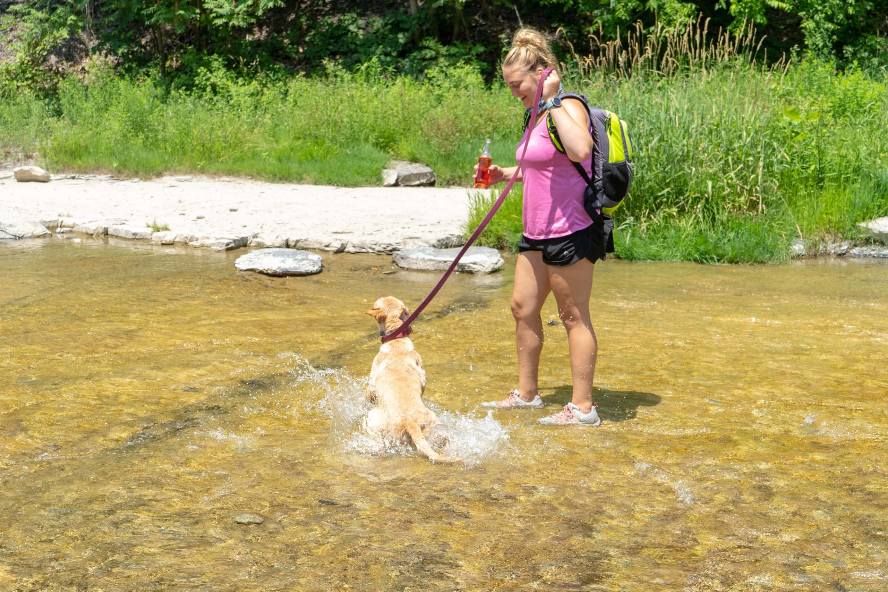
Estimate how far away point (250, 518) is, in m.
3.416
